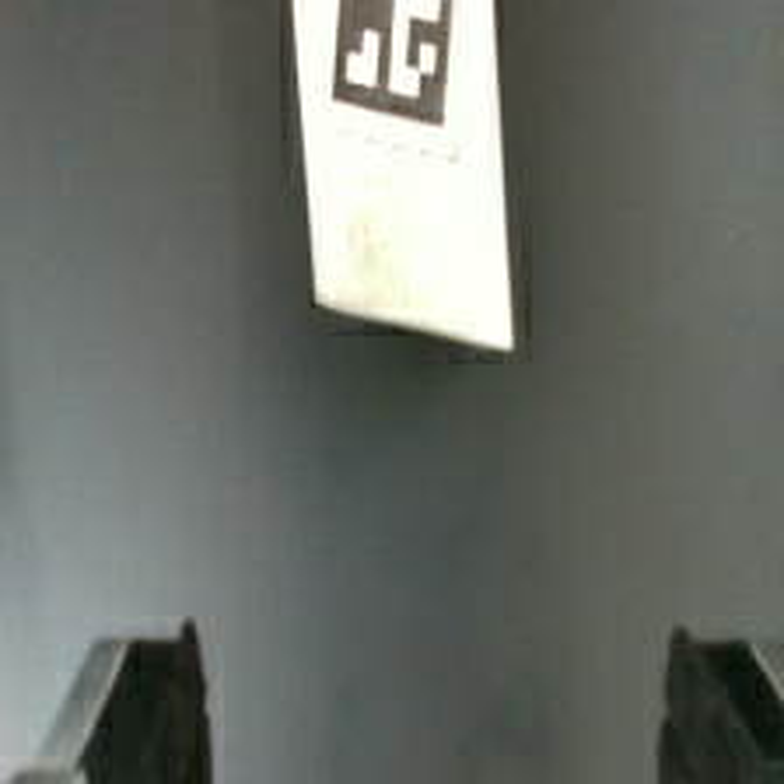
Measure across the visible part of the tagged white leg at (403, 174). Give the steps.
Real span ≈ 3.3 cm
Endpoints: (308, 180), (497, 169)
Span in the image = sqrt((497 - 308)^2 + (180 - 169)^2) = 189 px
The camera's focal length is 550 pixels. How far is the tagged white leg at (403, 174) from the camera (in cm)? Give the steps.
Distance = focal length * real span / span in the image = 550 * 3.3 / 189 = 9.6 cm
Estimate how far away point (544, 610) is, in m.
0.134
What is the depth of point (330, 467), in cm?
13.4
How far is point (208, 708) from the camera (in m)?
0.135
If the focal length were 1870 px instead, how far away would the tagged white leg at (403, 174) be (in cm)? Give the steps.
Distance = focal length * real span / span in the image = 1870 * 3.3 / 189 = 32.7 cm
